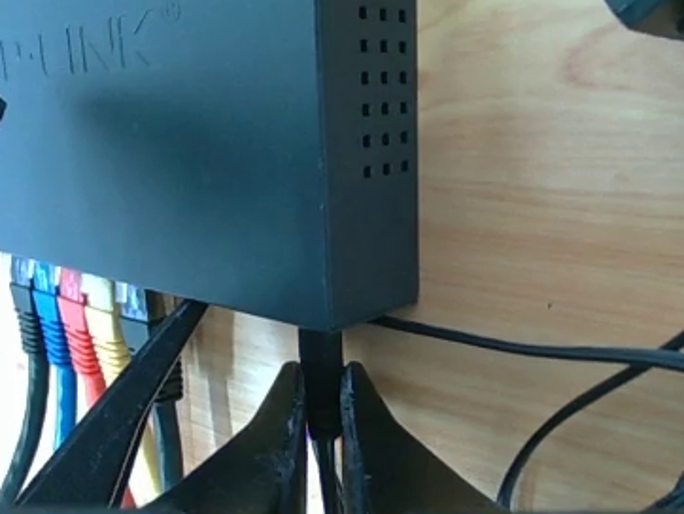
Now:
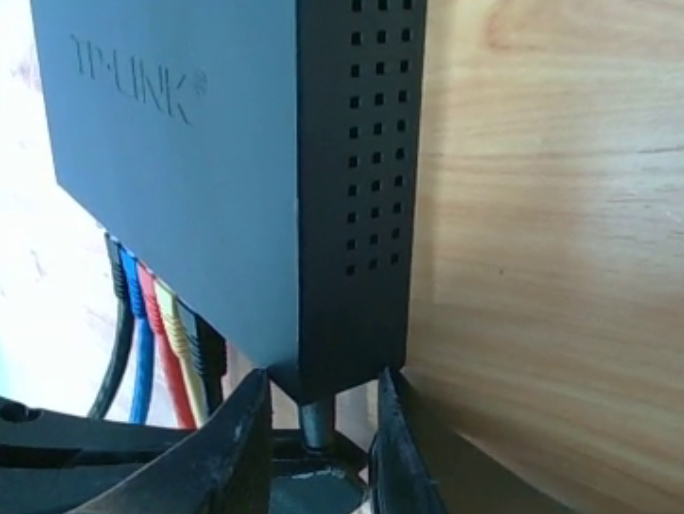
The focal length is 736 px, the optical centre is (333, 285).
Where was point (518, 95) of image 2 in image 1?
[596, 132]
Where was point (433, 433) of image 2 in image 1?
on the gripper
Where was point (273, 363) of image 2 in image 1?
moved
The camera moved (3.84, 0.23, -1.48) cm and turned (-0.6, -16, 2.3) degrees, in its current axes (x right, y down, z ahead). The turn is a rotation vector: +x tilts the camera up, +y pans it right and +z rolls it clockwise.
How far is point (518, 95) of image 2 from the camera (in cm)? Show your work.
In image 1: (596, 132)
Lens distortion: small
Corrected for the turn = (596, 132) rotated by (0.6, 16, -2.3) degrees = (854, 82)
Disparity in x = 854 - 518 = 336 px
Pixels from centre = 854 - 333 = 521 px
Depth = (focal length * move right - pixels from centre * move ahead) / disparity = (736 * 3.84 - 521 * (-1.48)) / 336 = (2826.24 - (-771.08)) / 336 = 3597.32 / 336 = 10.7 cm
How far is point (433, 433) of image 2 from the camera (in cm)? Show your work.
In image 1: it moves with the camera, so can't triangulate
Depth: about 10.4 cm
